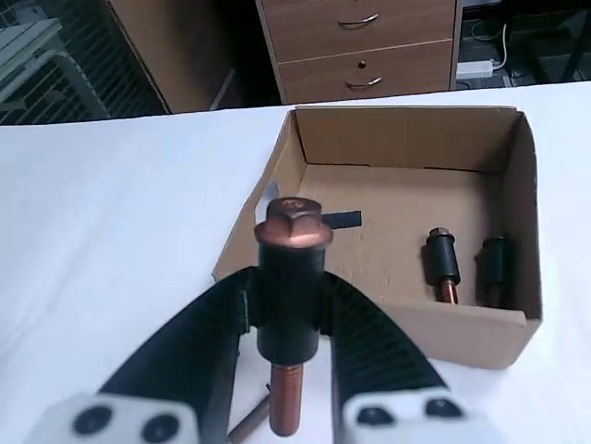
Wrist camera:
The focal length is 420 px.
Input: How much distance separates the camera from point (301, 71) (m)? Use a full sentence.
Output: Looking through the camera, point (301, 71) is about 1.470 metres away.
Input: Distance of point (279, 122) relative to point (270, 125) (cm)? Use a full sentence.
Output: Measured in 3D, the distance from point (270, 125) to point (279, 122) is 1.2 centimetres.
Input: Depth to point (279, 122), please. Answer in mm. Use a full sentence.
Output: The camera sees point (279, 122) at a depth of 507 millimetres.
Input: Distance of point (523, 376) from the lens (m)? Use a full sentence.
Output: The distance between the lens and point (523, 376) is 0.264 metres.
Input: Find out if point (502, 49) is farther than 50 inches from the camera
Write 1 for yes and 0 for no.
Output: 1
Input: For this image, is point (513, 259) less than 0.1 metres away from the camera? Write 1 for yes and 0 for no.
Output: 0
